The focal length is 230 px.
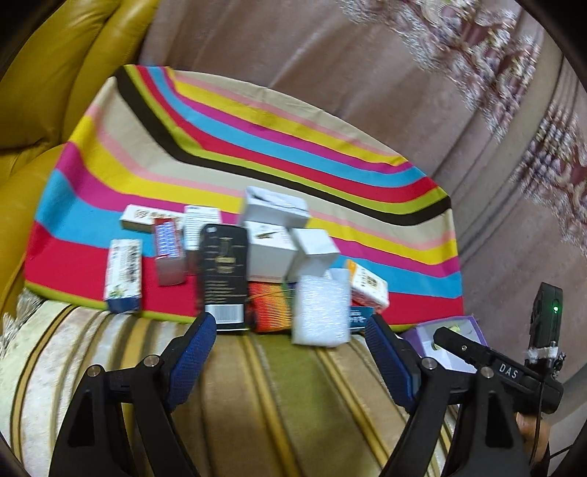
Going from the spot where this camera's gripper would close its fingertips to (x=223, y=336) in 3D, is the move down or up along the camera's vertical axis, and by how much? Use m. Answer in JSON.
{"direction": "down", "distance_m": 0.031}

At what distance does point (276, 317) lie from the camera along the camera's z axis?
0.19 metres

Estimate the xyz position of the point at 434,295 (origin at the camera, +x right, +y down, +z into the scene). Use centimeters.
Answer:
(31.2, 9.4, 41.0)

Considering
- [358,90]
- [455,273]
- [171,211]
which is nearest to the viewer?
[171,211]

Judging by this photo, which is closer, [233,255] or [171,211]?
[233,255]

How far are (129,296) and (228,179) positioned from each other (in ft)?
0.95

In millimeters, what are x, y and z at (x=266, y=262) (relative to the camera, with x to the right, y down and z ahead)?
(-21, 9, 195)

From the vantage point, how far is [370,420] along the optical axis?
121mm

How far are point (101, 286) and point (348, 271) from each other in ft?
0.90

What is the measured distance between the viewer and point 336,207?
480 mm

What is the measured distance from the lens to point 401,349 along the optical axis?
7.8 centimetres

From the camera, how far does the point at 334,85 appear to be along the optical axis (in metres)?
0.53

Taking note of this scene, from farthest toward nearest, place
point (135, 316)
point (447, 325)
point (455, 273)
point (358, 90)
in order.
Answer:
1. point (358, 90)
2. point (455, 273)
3. point (447, 325)
4. point (135, 316)

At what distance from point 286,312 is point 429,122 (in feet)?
2.62

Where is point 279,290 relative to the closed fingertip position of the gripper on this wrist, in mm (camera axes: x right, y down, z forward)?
(-10, 1, 81)

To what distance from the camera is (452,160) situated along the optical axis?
61.2cm

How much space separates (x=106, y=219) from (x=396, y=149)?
33.62 inches

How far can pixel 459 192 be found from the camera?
651 millimetres

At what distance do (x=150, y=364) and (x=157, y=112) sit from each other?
428 mm

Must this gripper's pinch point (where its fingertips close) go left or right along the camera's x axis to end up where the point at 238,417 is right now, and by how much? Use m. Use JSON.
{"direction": "left", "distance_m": 0.029}

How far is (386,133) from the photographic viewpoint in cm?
65.3

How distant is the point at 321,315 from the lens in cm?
17.8

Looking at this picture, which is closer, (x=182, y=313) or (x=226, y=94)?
(x=182, y=313)

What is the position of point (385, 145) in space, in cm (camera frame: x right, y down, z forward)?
(34.0, -38.6, 69.4)

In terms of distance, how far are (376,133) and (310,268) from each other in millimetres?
677

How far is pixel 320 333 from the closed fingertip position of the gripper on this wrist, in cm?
5.6

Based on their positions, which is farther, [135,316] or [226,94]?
[226,94]
